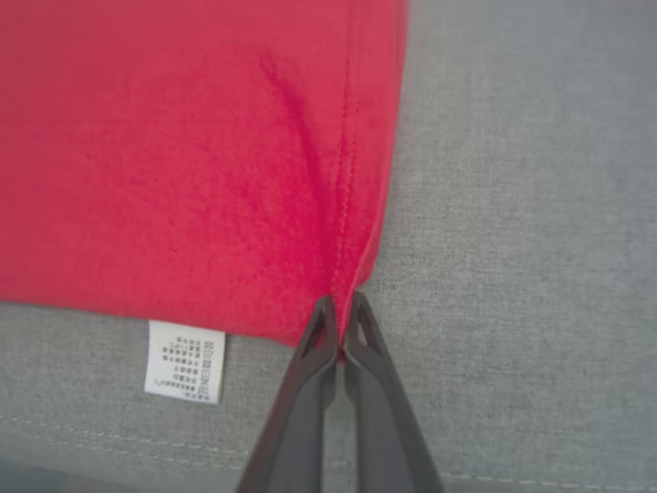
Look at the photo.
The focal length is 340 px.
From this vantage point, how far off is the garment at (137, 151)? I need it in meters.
0.142

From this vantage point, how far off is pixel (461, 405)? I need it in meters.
0.096

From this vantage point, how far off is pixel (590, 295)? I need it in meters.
0.098

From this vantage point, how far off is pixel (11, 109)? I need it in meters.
0.157

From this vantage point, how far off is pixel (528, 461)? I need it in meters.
0.089

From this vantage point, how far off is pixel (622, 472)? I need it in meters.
0.084

